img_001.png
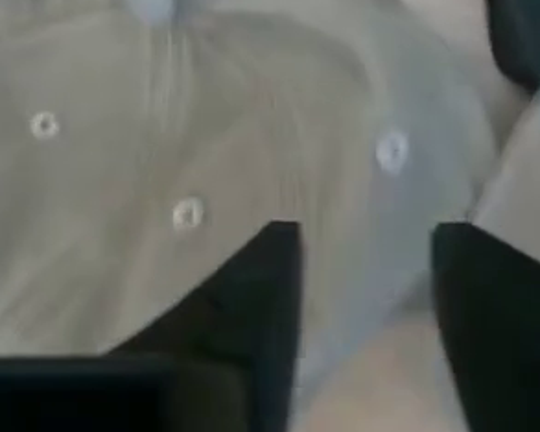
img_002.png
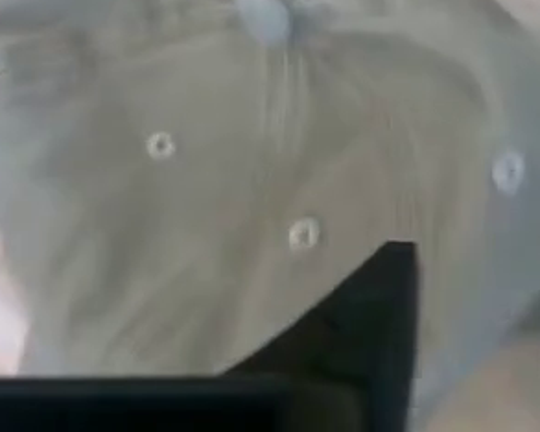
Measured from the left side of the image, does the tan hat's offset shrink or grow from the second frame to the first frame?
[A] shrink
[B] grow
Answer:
A
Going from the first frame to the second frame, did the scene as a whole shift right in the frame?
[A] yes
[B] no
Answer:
A
